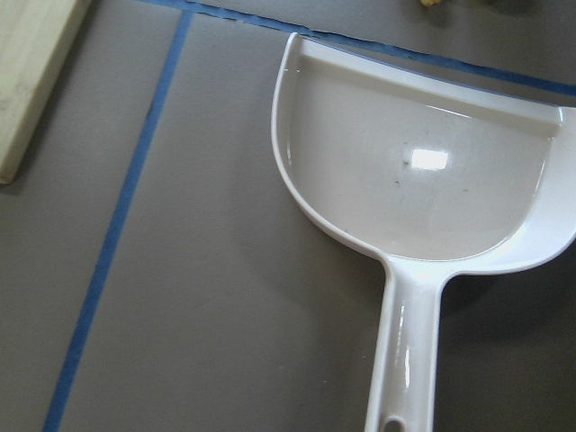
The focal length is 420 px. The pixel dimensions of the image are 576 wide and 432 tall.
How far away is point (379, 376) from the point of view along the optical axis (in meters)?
0.211

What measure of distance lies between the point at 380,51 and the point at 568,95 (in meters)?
0.158

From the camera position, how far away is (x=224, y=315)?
0.285m

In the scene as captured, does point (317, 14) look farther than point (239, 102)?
Yes

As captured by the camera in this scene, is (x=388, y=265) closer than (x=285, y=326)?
Yes

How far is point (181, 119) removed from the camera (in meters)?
0.318

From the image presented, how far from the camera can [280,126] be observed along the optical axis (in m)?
0.306

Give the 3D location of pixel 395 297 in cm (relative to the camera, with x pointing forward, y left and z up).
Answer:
(23.2, -5.9, -4.4)

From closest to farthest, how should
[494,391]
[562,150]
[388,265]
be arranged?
[388,265] < [494,391] < [562,150]

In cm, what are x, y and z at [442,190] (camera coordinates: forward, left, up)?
(31.3, -11.5, 2.1)

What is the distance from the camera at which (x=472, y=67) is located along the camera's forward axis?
34.3 centimetres

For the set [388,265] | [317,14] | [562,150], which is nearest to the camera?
[388,265]

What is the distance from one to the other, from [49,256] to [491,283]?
0.311m

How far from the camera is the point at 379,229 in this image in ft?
0.996

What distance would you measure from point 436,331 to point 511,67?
0.246 meters

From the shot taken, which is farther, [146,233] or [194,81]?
[194,81]

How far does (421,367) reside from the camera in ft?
0.709

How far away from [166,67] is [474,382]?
321 millimetres

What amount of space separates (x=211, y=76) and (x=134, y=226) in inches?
5.12

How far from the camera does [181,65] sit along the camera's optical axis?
329mm

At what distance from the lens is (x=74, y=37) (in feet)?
1.083

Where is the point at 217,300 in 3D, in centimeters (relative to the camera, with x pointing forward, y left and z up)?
(28.7, 4.9, -5.6)

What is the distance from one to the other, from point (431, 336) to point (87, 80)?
30.2cm
